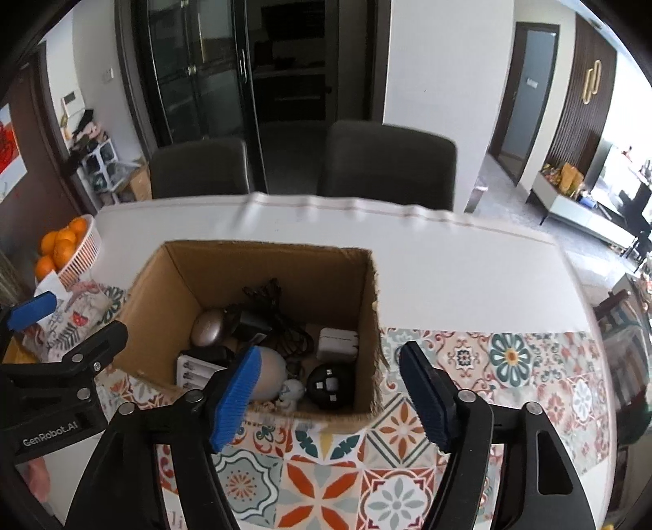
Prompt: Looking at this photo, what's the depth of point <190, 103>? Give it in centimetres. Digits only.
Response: 110.9

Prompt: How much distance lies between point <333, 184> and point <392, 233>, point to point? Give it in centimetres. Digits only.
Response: 29.9

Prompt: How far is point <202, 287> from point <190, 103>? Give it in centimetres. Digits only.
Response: 156.2

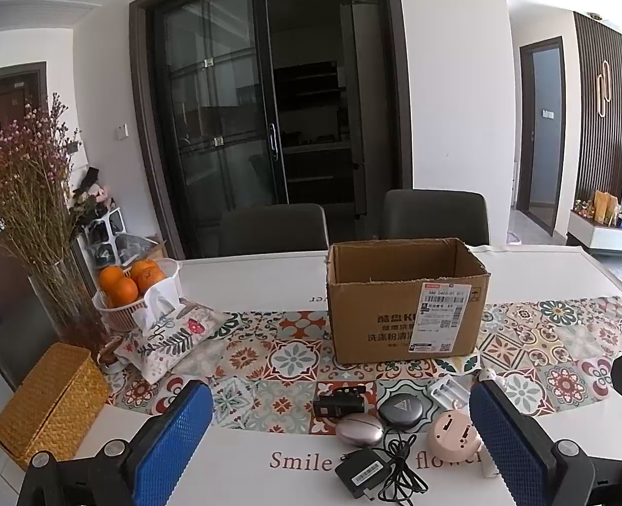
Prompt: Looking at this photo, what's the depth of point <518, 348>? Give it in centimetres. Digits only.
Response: 44.5

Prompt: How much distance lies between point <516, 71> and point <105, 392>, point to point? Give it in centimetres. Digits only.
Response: 438.6

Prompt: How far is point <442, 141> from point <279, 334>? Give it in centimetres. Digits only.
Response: 139.0

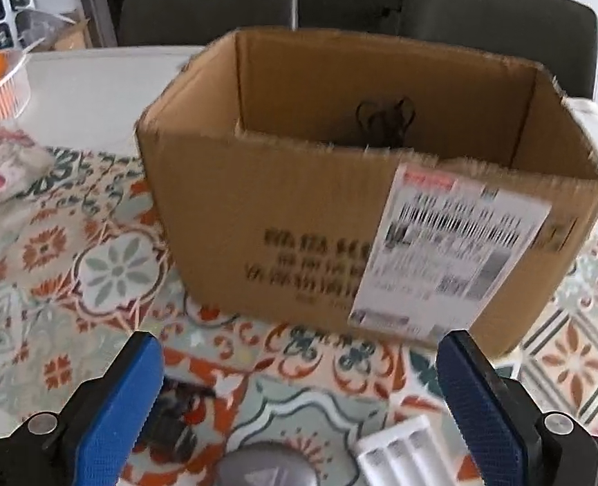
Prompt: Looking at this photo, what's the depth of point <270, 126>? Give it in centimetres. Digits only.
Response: 34.5

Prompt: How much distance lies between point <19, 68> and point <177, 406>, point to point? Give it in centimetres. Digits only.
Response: 56.3

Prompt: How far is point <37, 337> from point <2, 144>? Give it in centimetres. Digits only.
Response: 23.8

